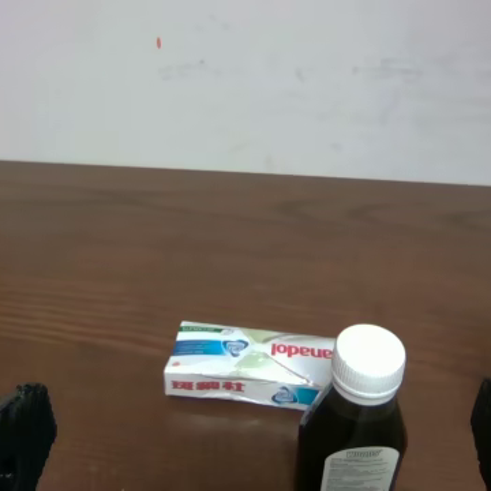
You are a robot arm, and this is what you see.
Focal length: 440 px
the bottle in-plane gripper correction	Right by 43 millimetres and down by 84 millimetres.
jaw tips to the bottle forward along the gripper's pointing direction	67 millimetres.
